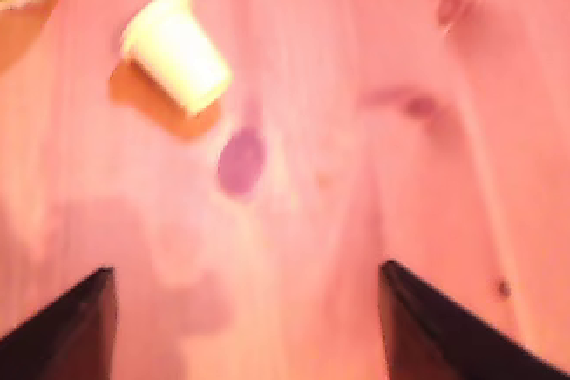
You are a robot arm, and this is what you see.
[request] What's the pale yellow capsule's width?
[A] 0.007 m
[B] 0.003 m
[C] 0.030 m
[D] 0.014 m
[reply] [C] 0.030 m
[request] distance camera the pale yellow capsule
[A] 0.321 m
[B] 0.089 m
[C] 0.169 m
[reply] [A] 0.321 m
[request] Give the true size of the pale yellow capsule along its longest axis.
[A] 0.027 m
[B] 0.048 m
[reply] [B] 0.048 m
